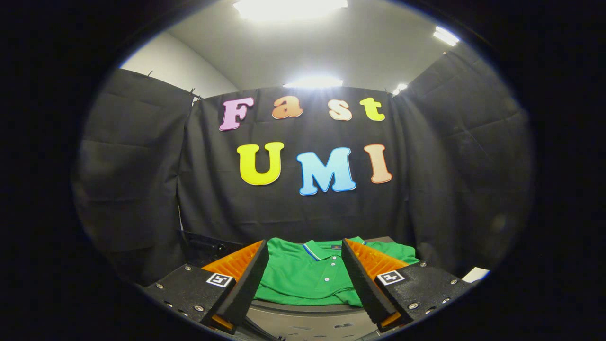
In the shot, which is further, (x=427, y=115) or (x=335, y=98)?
(x=335, y=98)

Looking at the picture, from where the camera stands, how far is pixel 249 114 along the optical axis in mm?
1041

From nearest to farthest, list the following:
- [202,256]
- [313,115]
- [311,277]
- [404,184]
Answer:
[311,277]
[202,256]
[404,184]
[313,115]

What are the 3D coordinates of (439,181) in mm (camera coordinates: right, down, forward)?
(738, 28, 629)

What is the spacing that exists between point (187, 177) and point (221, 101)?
774 mm

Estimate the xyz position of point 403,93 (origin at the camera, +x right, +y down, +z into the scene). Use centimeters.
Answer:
(74.8, -74.5, 85.5)

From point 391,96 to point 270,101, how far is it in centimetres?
103.6

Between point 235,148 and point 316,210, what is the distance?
0.73 meters

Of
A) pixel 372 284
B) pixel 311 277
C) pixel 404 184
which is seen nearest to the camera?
pixel 372 284

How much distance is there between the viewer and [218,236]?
0.85 m

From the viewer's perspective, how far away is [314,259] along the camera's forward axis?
0.31 meters

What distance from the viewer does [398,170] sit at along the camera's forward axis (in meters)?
0.92

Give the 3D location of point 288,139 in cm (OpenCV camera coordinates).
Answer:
(-12.7, -28.8, 102.5)

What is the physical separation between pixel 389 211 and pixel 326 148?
2.083 feet

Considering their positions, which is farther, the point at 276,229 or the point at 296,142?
the point at 296,142

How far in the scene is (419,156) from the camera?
0.79m

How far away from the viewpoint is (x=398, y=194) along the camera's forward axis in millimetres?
900

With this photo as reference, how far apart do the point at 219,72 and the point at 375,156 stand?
8.680ft

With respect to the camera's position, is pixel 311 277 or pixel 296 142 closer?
pixel 311 277

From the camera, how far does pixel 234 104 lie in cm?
103.4

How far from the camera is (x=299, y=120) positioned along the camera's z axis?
1.04 m

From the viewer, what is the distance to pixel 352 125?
1012 millimetres

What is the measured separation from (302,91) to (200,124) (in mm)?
890
